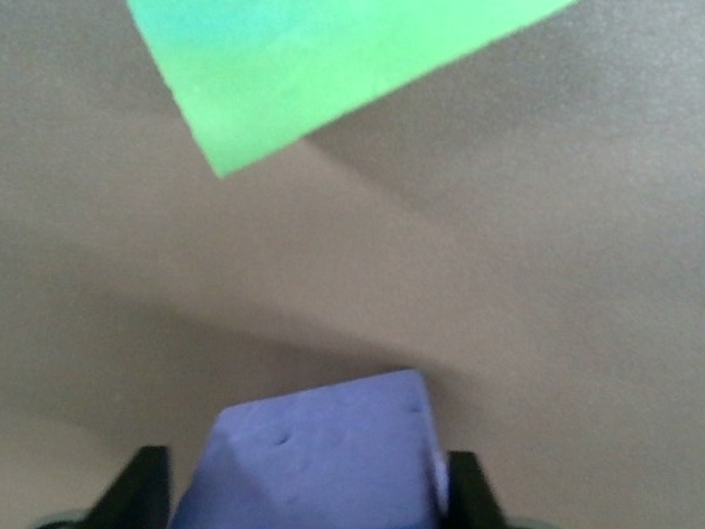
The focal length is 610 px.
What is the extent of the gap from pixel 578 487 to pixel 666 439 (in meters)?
0.03

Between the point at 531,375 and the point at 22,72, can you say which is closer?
the point at 22,72

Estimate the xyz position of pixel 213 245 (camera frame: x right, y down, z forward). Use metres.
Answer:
(-0.036, -0.005, 0.157)

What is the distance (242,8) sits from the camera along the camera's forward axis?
79 mm

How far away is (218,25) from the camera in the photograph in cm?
8.0

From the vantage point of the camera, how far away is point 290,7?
78mm

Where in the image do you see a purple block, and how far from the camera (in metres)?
(310,509), 0.127 metres

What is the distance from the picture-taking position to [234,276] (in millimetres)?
160

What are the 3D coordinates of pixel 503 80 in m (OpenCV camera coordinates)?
(0.035, -0.042, 0.138)

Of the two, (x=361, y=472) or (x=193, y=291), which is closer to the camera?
(x=361, y=472)

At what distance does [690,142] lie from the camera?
14.1cm

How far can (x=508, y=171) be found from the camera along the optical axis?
0.479ft

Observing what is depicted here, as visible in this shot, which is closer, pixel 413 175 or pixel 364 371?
pixel 413 175

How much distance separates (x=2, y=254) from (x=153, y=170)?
0.05 metres

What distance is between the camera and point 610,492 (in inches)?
7.02

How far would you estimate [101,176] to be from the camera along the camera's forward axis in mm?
153

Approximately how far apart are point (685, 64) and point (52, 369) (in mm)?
184
